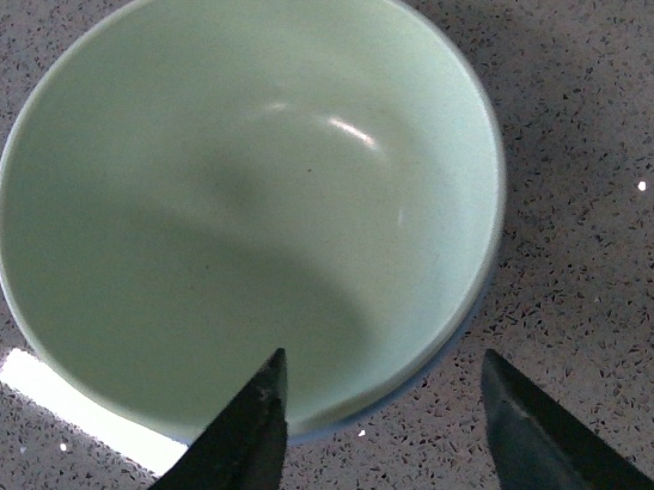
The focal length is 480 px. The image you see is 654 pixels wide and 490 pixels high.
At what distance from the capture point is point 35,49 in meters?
0.24

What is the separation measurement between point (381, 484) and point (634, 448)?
94 mm

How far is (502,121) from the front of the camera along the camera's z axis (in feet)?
0.62

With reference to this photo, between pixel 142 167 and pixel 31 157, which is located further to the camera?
pixel 142 167

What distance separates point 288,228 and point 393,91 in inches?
2.58

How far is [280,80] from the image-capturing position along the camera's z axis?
7.04 inches

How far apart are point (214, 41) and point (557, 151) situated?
133 mm

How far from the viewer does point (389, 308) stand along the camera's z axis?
0.605ft

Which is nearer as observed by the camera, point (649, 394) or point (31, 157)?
point (31, 157)

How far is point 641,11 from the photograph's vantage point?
183 mm

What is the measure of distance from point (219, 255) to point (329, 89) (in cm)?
7.7

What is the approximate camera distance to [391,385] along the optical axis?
11.8cm

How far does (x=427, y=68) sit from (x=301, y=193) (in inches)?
2.72

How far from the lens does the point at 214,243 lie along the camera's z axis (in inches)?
7.47

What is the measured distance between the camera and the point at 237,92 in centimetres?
18.1

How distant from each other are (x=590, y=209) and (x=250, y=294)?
0.14 meters

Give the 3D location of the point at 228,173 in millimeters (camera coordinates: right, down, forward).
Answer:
(-39, -28, 190)

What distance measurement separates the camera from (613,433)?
16.9 cm

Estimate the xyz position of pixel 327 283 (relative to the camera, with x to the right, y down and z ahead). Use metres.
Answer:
(0.000, 0.015, 0.189)

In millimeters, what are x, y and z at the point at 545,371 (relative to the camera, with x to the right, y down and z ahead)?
(83, 48, 176)
